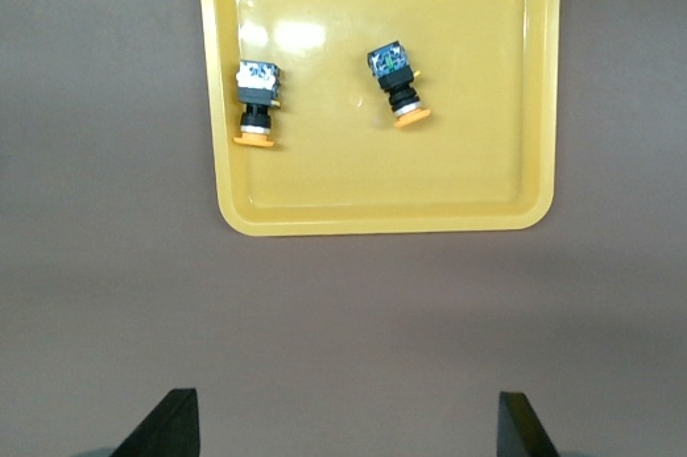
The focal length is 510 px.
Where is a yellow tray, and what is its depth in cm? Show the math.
Position in the image: (384, 182)
Edge pixels: (208, 96), (556, 87)
Size in the image = √((556 - 208)² + (96 - 87)²) = 348 px
Actual size ≈ 33.5 cm
Depth = focal length · actual size / size in the image = 510 · 33.5 / 348 = 49.1 cm
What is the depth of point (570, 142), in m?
0.525
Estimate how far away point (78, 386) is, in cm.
57.6
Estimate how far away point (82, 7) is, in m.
0.500
